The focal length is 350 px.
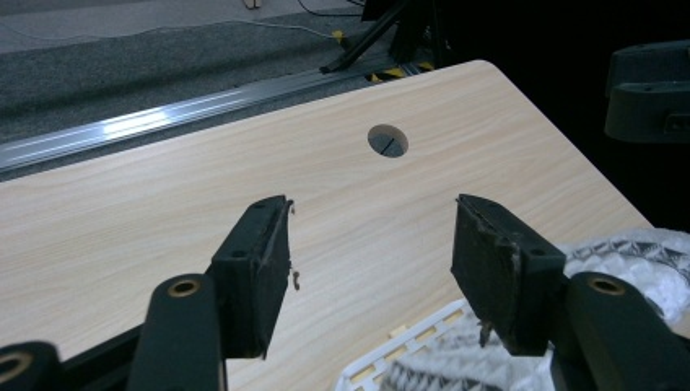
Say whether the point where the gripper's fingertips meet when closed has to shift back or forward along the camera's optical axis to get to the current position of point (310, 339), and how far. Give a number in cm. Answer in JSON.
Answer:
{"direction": "forward", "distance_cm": 17.0}

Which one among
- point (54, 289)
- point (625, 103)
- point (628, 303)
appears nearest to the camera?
point (628, 303)

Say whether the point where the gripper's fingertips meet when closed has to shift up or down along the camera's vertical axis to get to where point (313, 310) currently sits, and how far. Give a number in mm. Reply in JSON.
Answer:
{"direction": "down", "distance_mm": 88}

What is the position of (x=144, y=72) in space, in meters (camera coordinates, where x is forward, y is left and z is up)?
(1.186, 0.680, 0.417)

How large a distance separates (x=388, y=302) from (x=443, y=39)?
1254mm

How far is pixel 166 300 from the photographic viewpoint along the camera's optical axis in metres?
0.063

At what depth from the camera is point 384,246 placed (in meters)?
0.340

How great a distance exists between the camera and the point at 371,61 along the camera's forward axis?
144.7 centimetres

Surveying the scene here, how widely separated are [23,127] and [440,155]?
3.881 feet

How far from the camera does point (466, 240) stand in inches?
3.77

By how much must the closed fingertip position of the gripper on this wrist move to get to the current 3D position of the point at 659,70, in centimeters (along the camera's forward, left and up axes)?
(5.1, -13.8, 6.6)

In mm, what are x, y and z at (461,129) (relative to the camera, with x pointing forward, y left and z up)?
(448, -148, 84)

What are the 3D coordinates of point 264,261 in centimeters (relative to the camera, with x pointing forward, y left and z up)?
(7.5, 1.7, -1.4)

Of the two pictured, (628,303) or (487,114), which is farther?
(487,114)

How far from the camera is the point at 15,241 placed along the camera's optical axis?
0.274 m

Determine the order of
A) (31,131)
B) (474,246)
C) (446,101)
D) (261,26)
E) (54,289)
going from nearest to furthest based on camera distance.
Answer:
(474,246) < (54,289) < (446,101) < (31,131) < (261,26)

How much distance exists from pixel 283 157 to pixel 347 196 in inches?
3.08

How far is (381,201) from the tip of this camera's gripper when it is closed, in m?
0.255

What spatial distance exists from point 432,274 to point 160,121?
1.048 meters

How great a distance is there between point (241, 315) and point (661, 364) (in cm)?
6.7

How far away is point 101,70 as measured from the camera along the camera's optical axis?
1148 millimetres

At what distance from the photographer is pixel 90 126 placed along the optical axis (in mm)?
1028

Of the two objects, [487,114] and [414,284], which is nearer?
[414,284]

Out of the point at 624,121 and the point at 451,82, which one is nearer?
the point at 624,121

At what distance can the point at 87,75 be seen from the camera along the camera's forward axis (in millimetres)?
1125

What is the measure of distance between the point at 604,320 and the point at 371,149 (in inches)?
13.82

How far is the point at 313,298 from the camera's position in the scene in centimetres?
30.1
